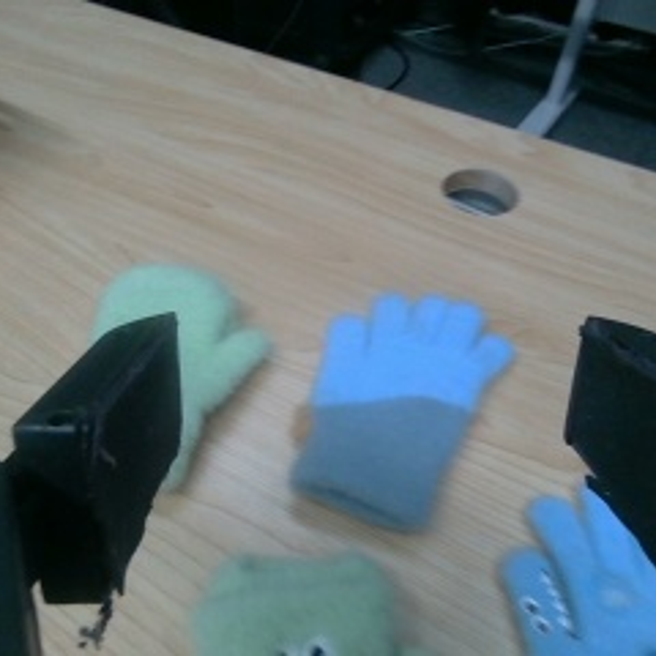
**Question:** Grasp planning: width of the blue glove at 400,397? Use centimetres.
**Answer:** 7.3 cm.

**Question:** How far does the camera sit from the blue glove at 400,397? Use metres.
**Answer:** 0.265 m.

